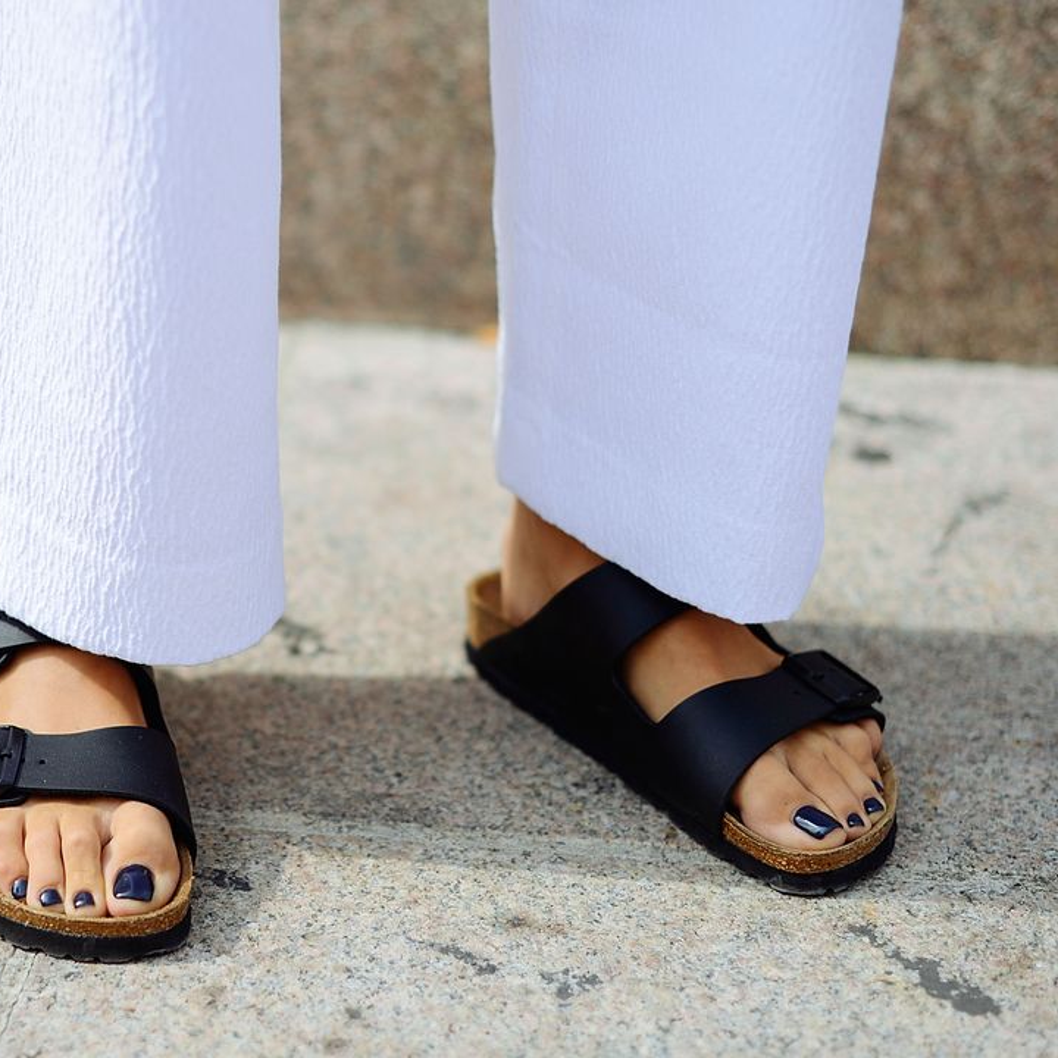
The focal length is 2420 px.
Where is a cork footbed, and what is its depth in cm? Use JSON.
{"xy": [732, 828], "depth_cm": 94.1}
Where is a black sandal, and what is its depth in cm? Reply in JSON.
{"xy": [684, 736], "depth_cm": 95.9}
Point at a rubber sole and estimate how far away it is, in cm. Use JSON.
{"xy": [682, 819], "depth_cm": 96.9}
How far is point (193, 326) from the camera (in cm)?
86.8
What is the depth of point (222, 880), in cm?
94.2
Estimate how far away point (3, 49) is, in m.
0.851
